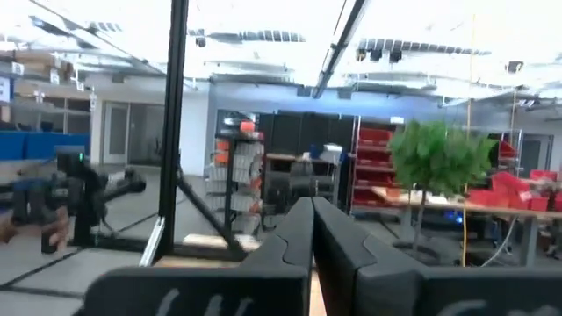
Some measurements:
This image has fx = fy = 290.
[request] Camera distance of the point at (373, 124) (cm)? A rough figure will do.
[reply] The camera is 441 centimeters from the point at (373, 124).
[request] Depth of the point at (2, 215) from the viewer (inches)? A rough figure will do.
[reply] About 25 inches from the camera.
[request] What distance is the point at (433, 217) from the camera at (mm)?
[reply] About 3170 millimeters from the camera.
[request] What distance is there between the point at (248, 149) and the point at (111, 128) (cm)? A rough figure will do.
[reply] Close to 310 centimeters.
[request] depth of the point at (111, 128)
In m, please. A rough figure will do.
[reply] Its depth is about 4.58 meters.
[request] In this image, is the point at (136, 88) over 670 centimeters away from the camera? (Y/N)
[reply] N.
